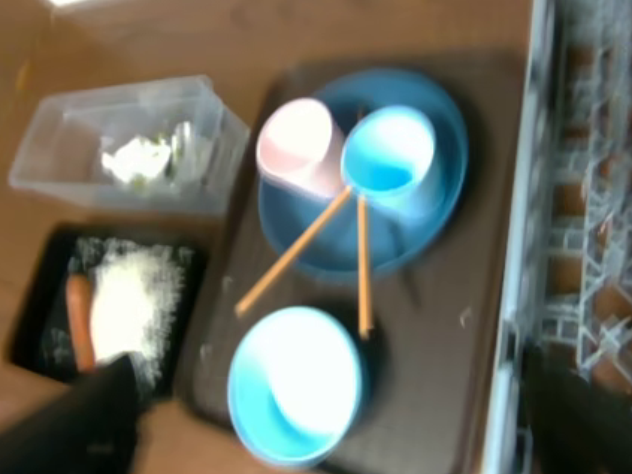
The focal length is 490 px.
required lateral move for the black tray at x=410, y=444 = right
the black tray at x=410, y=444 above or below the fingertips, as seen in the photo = below
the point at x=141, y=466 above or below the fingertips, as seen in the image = below
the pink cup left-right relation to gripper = left
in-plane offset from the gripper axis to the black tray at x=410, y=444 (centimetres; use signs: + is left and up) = -6.9, -25.1
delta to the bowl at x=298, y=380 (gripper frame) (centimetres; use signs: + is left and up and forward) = 2.3, -25.0, 26.6
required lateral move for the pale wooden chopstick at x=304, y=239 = left
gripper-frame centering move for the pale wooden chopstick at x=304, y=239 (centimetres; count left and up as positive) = 1.7, -13.0
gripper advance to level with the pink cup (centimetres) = 36.6
